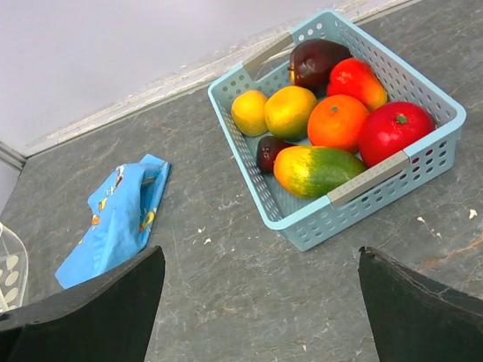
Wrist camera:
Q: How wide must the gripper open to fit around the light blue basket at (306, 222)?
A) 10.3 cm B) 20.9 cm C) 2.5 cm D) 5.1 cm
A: B) 20.9 cm
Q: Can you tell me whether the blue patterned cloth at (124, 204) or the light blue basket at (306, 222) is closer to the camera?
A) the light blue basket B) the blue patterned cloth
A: A) the light blue basket
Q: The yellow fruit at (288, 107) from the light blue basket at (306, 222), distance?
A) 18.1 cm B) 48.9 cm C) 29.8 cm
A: A) 18.1 cm
